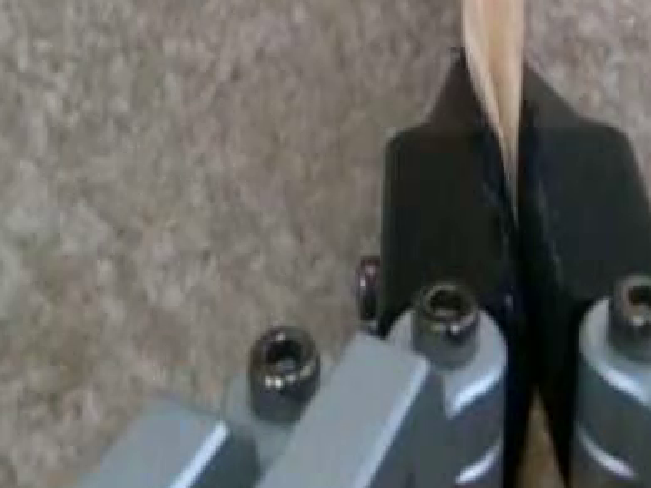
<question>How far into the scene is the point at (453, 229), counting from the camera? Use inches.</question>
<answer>4.0 in.</answer>
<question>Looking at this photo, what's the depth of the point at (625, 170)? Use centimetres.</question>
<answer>10.6 cm.</answer>
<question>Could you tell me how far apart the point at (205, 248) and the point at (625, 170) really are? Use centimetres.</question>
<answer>6.3 cm.</answer>
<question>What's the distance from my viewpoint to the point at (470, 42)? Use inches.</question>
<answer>4.9 in.</answer>
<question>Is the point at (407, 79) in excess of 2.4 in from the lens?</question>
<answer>Yes.</answer>
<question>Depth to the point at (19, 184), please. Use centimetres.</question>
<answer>13.7 cm.</answer>
